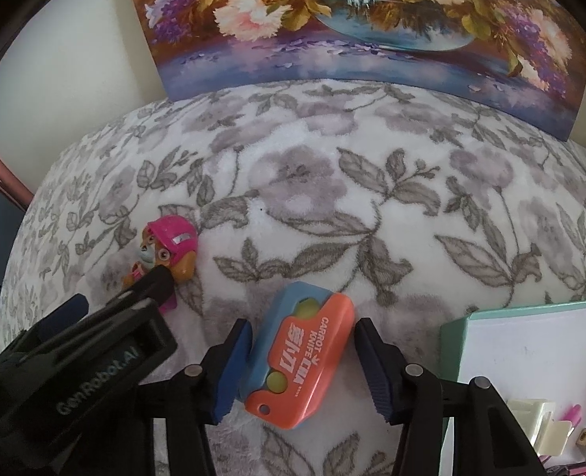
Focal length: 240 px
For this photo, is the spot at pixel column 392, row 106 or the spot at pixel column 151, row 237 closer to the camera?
The spot at pixel column 151, row 237
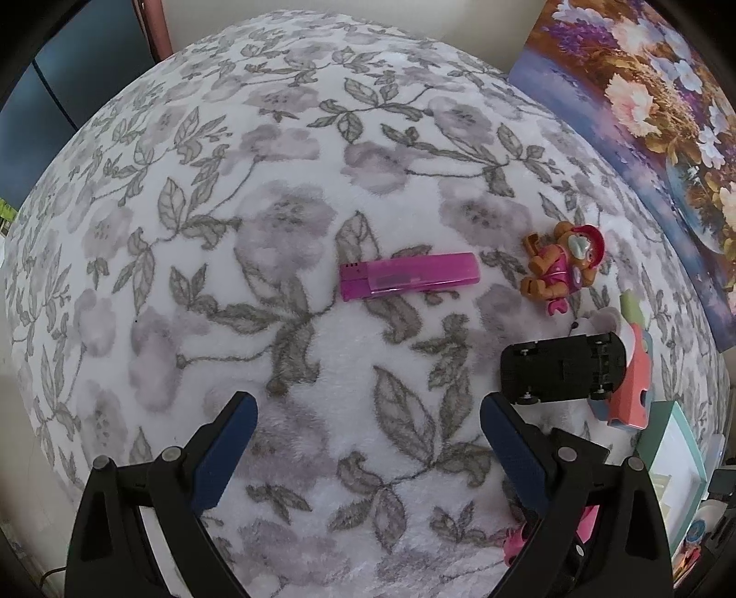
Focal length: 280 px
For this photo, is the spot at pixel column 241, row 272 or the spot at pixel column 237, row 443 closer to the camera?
The spot at pixel column 237, row 443
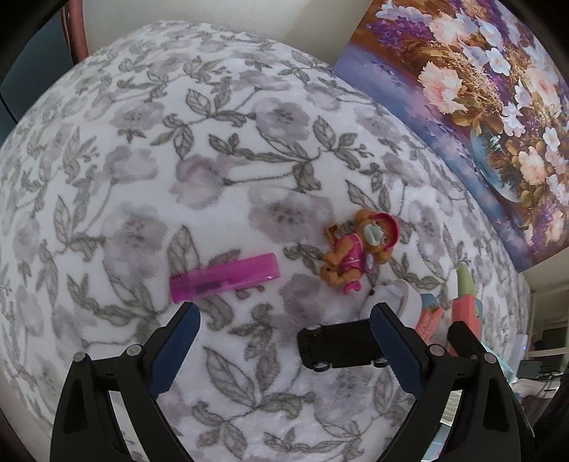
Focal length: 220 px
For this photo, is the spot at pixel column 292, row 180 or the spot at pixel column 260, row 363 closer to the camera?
The spot at pixel column 260, row 363
